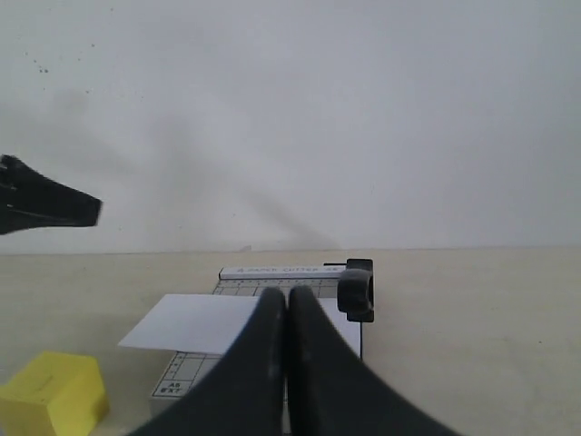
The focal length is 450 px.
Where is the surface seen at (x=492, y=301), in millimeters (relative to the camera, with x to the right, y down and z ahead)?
(244, 123, 542)

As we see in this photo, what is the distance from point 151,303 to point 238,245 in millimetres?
179

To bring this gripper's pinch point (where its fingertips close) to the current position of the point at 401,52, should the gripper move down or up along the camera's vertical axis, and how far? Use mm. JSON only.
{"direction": "up", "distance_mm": 225}

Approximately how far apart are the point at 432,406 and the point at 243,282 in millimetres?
262

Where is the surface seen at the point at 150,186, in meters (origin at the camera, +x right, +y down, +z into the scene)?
(-0.226, -0.020, 0.730)

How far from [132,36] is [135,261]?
0.360 metres

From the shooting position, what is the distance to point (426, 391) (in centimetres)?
41.4

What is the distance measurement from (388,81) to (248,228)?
314 millimetres

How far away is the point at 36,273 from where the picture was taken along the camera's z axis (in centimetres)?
75.5

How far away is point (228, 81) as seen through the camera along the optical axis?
2.115 feet

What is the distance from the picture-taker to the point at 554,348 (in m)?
0.452

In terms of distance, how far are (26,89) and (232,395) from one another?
777 mm

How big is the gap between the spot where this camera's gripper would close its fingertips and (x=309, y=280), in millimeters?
443

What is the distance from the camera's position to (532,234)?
2.153 ft

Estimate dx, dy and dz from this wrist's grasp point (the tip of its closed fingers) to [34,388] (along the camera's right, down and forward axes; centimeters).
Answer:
(-21.2, 12.6, 25.7)

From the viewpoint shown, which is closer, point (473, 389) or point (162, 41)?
point (473, 389)

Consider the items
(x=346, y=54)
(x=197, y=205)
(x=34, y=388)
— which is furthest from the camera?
(x=197, y=205)

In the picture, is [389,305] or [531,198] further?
[531,198]

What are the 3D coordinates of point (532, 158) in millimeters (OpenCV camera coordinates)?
(331, -55, 615)

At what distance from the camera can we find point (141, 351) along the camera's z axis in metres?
0.518

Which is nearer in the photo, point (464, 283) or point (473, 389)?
point (473, 389)

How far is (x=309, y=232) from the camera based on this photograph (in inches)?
28.14

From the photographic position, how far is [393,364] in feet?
1.486

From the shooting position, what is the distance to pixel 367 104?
24.56 inches

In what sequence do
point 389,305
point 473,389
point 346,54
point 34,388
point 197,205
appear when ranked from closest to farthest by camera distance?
point 34,388 → point 473,389 → point 389,305 → point 346,54 → point 197,205

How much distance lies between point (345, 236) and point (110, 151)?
399 mm

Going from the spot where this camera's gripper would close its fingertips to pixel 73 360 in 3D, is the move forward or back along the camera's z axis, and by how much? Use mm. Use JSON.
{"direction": "forward", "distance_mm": 293}
